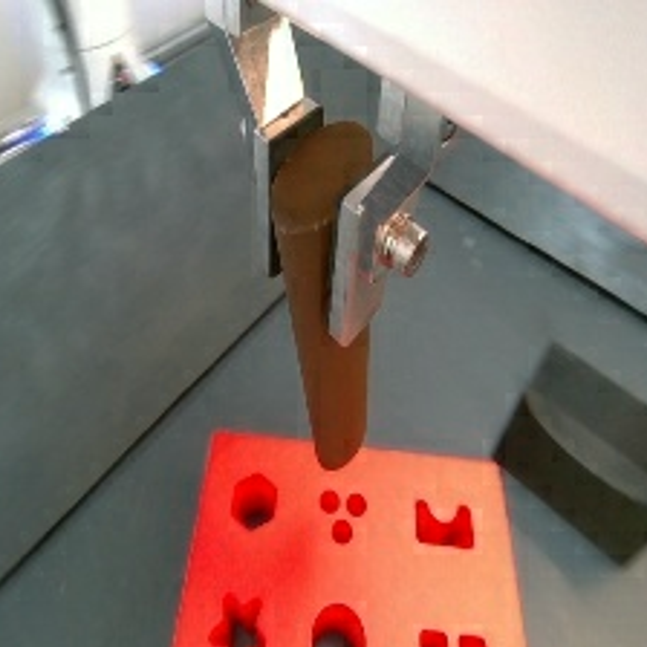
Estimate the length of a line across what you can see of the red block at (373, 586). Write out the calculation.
Real size: about 22.7 cm
Edge pixels: (186, 586), (515, 586)
Size in the image = 515 - 186 = 329 px
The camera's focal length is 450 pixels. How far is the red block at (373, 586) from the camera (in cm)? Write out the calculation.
Distance from the camera = focal length * real size / size in the image = 450 * 22.7 / 329 = 31.0 cm
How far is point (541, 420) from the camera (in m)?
0.356
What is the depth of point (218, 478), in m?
0.352
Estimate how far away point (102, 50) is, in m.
0.566
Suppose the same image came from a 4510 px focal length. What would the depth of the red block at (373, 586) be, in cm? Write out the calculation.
Distance from the camera = focal length * real size / size in the image = 4510 * 22.7 / 329 = 311.2 cm
